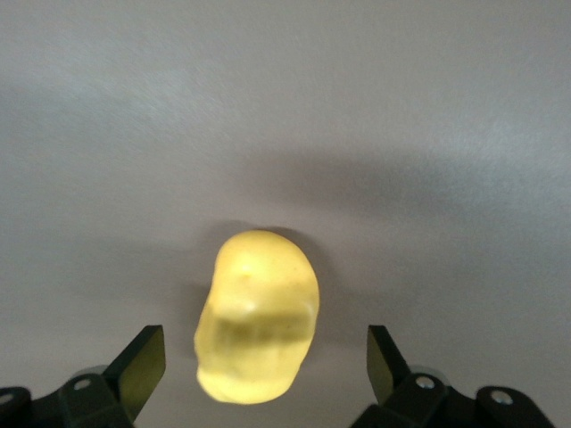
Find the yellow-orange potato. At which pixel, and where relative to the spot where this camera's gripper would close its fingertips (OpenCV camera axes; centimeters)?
(259, 311), offset (-0.3, -1.8, -0.2)

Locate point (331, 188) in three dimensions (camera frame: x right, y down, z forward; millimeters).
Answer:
(23, -15, 183)

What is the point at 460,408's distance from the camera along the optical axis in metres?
0.100

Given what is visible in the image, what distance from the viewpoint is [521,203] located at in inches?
7.27

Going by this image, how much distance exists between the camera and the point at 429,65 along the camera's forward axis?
170 mm

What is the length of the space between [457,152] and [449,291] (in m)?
0.078

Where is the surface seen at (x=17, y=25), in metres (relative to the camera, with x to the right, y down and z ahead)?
(-0.131, -0.093, 0.166)

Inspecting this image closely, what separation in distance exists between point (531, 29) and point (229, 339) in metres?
0.209

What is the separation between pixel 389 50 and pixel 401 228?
3.58 inches

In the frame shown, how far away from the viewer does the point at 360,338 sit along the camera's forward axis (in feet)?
0.660

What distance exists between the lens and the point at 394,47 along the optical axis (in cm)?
16.9

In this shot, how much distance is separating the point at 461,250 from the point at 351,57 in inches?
4.65

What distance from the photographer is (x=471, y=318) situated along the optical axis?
0.651ft

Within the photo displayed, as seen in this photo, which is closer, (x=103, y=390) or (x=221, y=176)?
(x=103, y=390)

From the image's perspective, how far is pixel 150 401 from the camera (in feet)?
0.691

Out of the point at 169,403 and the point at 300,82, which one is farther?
the point at 169,403

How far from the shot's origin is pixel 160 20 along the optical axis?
166 millimetres
